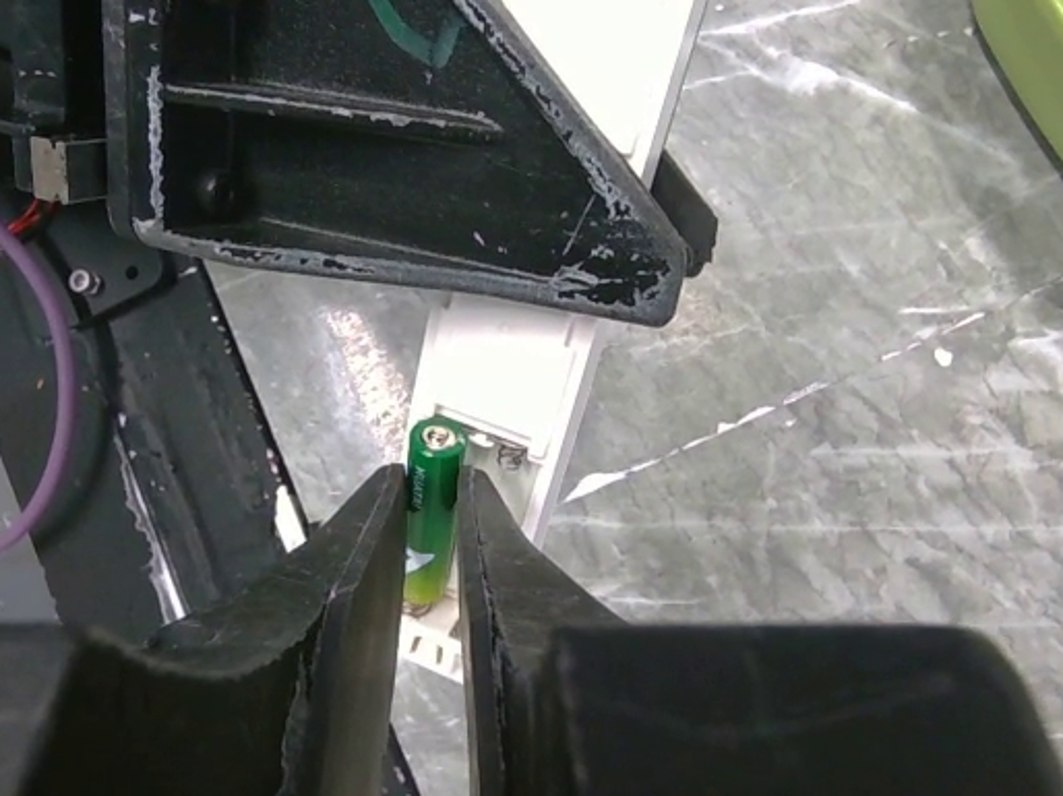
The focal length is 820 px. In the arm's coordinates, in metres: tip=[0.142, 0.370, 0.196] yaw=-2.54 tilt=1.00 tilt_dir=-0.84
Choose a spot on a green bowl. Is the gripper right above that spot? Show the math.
Green bowl: at (1045, 32)
Where the gripper would land: (430, 485)
Offset right in the picture ≈ 0.166 m
Offset up in the picture ≈ 0.139 m
Picture right, in the arm's axes = (cos(yaw), sin(yaw)) = (cos(-2.54), sin(-2.54)) = (-0.824, -0.566)
Picture up, in the arm's axes = (-sin(yaw), cos(yaw)) = (0.566, -0.824)
Move = offset right × picture right + offset up × picture up = 0.166 × (-0.824, -0.566) + 0.139 × (0.566, -0.824) = (-0.058, -0.208) m
Target = tip + move = (0.142, 0.370) + (-0.058, -0.208) = (0.084, 0.162) m
Length of the move = √((-0.058)² + (-0.208)²) = 0.216 m
Lined up (within 0.02 m)? 0.216 ≥ 0.02, so no
